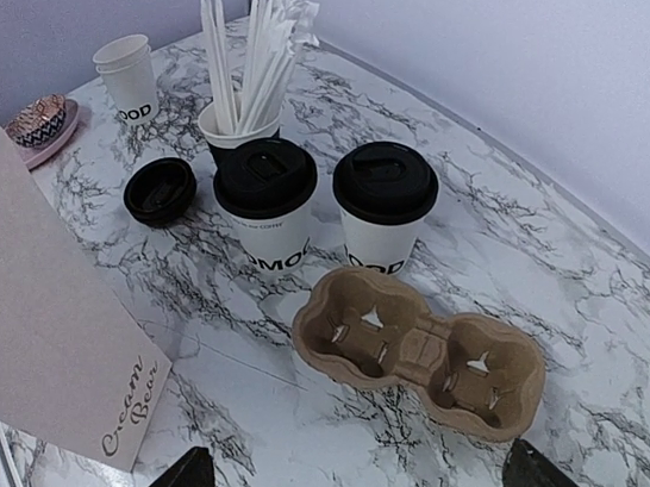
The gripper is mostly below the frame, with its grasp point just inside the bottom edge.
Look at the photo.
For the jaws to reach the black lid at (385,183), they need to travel 23 millimeters right, 4 millimeters up and 253 millimeters forward.
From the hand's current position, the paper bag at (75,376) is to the left.
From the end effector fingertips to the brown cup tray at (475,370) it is 287 millimeters.
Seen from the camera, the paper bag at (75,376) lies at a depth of 212 millimeters.
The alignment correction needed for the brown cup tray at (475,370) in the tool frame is 109 millimeters right and 155 millimeters down.
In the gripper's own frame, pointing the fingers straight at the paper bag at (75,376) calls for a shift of 178 millimeters left and 70 millimeters down.
